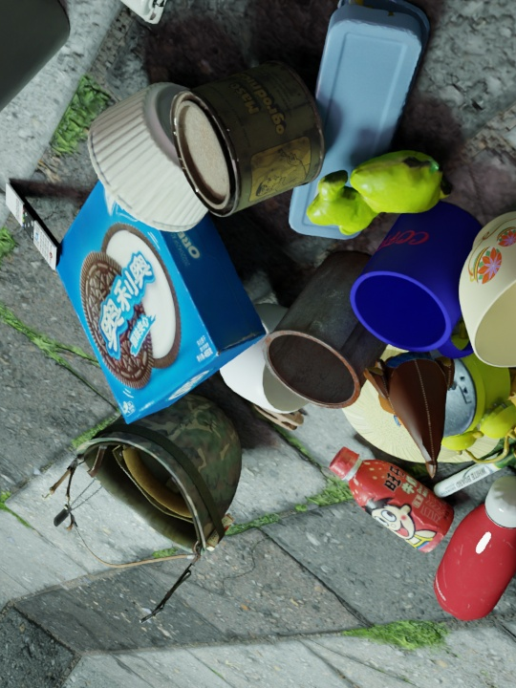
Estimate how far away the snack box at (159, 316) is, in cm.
82.0
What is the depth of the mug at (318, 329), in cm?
75.4
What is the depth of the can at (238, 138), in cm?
61.4
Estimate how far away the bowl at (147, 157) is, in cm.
68.8
